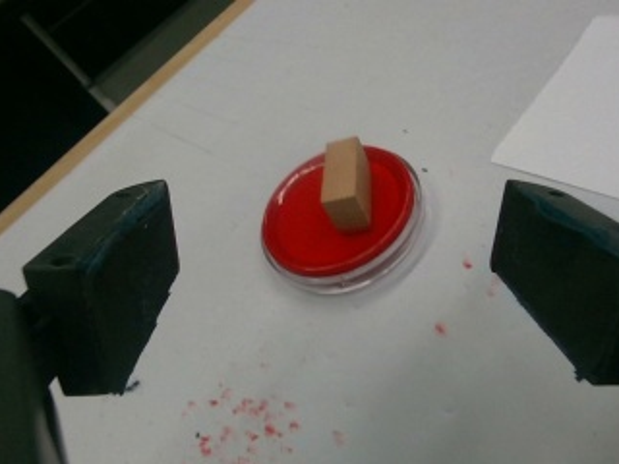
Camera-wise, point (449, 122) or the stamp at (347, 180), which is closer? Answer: stamp at (347, 180)
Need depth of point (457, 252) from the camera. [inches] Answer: 6.9
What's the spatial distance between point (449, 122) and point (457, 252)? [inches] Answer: 3.2
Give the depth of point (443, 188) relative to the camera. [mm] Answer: 196
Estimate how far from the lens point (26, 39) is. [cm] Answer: 136.4
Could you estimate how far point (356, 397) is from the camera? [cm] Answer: 15.7
